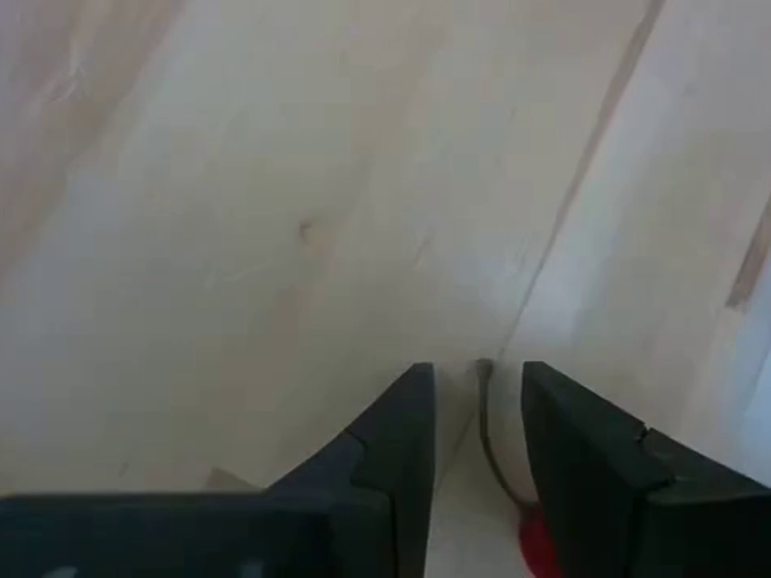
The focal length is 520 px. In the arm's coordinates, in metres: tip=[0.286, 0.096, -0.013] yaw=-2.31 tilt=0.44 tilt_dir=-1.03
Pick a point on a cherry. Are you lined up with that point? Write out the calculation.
Cherry: at (532, 543)
Where the gripper would land: (476, 377)
Gap right in the picture ≈ 0.012 m
Gap up in the picture ≈ -0.035 m
Picture right, in the arm's axes = (cos(yaw), sin(yaw)) = (cos(-2.31), sin(-2.31)) = (-0.674, -0.739)
Picture up, in the arm's axes = (-sin(yaw), cos(yaw)) = (0.739, -0.674)
Move = gap right × picture right + gap up × picture up = 0.012 × (-0.674, -0.739) + (-0.035) × (0.739, -0.674) = (-0.034, 0.015) m
Goal = tip + move = (0.286, 0.096) + (-0.034, 0.015) = (0.252, 0.111) m
Length of the move = √((-0.034)² + 0.015²) = 0.037 m
Lined up (within 0.02 m)? 0.037 ≥ 0.02, so no
